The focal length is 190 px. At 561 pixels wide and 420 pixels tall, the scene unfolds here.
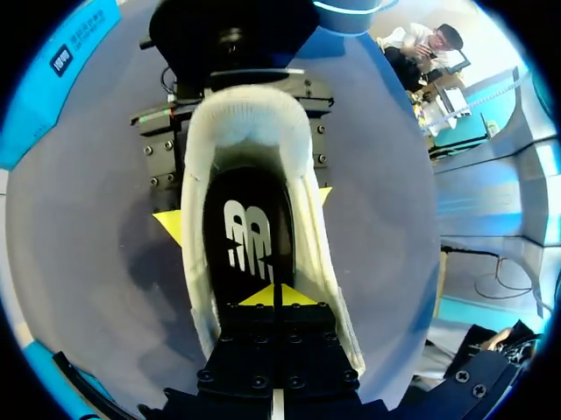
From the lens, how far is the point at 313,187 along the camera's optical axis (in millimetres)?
78

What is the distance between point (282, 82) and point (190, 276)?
0.114m

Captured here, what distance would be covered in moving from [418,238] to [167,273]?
326 mm

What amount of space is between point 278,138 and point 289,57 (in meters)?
0.064

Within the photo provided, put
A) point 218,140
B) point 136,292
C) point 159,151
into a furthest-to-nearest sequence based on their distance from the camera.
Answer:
1. point 136,292
2. point 159,151
3. point 218,140

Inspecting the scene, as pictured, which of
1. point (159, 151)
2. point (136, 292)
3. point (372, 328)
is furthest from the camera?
point (372, 328)

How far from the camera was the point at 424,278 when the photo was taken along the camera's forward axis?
228 millimetres

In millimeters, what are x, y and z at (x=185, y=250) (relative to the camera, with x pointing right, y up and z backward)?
(-42, -16, -75)

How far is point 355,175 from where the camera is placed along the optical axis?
0.642 feet

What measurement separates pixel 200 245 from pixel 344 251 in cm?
15.2

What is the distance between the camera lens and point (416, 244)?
0.727 feet

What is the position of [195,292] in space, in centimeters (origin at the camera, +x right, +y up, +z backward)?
(-4.0, -3.8, -7.7)

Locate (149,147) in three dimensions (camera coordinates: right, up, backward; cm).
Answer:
(-7.8, 4.0, -8.7)

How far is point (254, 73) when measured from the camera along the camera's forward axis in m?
0.082

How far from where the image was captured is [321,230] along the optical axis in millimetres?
82

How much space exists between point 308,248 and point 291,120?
5.7cm

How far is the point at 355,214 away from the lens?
19.2 centimetres

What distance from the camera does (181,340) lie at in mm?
136

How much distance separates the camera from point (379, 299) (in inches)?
7.81

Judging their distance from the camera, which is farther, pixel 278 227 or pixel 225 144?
pixel 278 227

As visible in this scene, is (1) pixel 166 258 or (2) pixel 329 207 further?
(2) pixel 329 207

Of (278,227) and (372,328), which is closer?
(278,227)

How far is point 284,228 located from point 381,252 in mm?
156
